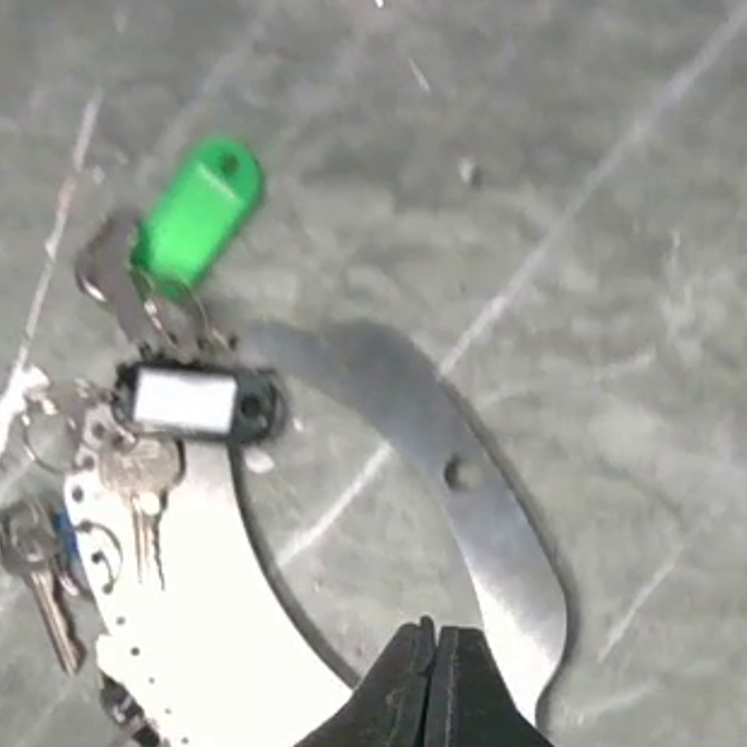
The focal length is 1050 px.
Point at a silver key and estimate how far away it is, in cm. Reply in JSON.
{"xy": [27, 543], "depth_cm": 30.7}
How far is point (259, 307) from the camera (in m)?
0.285
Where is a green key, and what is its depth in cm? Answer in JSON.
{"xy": [198, 215], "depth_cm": 28.3}
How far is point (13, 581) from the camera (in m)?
0.310
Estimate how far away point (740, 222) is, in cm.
24.8
